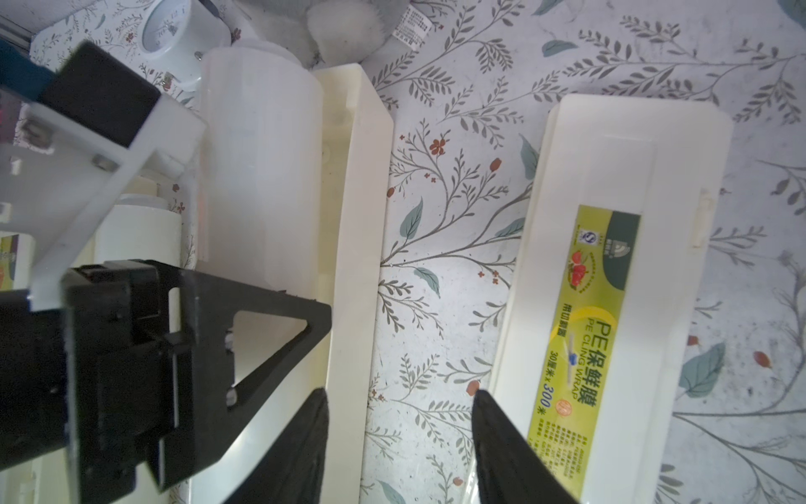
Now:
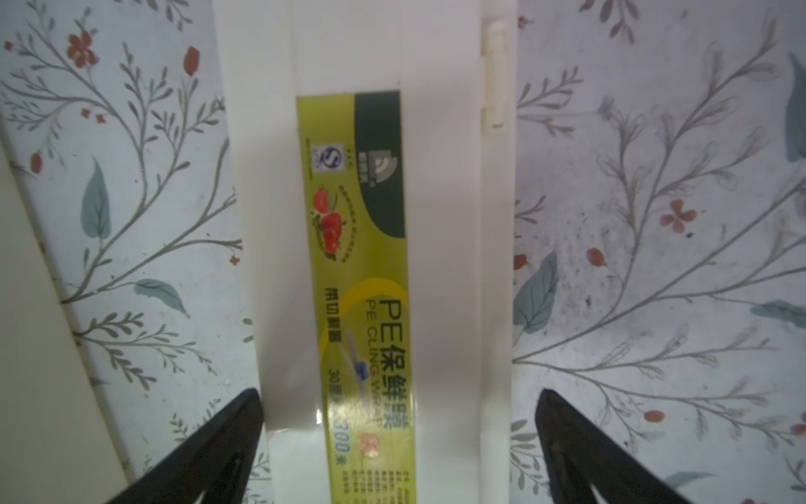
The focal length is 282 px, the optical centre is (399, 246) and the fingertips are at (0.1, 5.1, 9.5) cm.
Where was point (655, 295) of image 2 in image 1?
out of view
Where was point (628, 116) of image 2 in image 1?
[804, 268]
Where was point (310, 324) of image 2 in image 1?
[548, 321]
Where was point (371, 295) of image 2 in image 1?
[592, 316]
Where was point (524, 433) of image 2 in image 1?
[671, 478]
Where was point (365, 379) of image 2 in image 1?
[573, 365]
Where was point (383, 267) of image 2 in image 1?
[604, 302]
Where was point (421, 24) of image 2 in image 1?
[667, 189]
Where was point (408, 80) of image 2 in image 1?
[648, 212]
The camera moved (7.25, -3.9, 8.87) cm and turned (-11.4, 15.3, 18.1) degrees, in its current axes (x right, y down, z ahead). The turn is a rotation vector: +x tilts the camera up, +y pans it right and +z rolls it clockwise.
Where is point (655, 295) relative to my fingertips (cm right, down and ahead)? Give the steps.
Match in image 1: out of view, so can't triangulate
Depth by eye ≈ 11.4 cm
Right of the camera ≈ 10.4 cm
Down from the camera ≈ 1.8 cm
Offset = (right, down, depth) − fingertips = (10.4, 1.8, 11.4) − (0.1, 5.1, 9.5) = (10.3, -3.3, 1.9) cm
If I closed now, would that point be between the fingertips? no
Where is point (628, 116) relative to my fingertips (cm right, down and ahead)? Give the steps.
Match in image 1: (804, 268)
Lens distortion: small
Without the rotation = (804, 268) rotated by (11.4, -15.3, -18.1) degrees = (628, 125)
Shift in y = 125 − 116 = 9 px, too small to triangulate
Depth by eye ≈ 10.5 cm
Right of the camera ≈ 8.5 cm
Down from the camera ≈ -4.5 cm
Offset = (right, down, depth) − fingertips = (8.5, -4.5, 10.5) − (0.1, 5.1, 9.5) = (8.4, -9.6, 1.0) cm
If I closed now, would that point be between the fingertips? no
